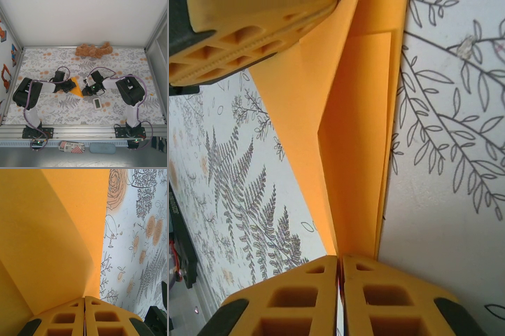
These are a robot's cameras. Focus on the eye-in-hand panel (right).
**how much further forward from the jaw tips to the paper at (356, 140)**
About 0.009 m.

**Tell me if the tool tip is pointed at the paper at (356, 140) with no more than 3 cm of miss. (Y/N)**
N.

